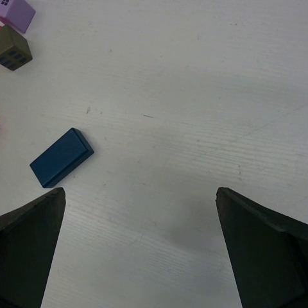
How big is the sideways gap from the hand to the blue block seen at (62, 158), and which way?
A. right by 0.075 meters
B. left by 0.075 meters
B.
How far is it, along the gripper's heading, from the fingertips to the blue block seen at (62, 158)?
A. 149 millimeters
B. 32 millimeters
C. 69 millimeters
C.
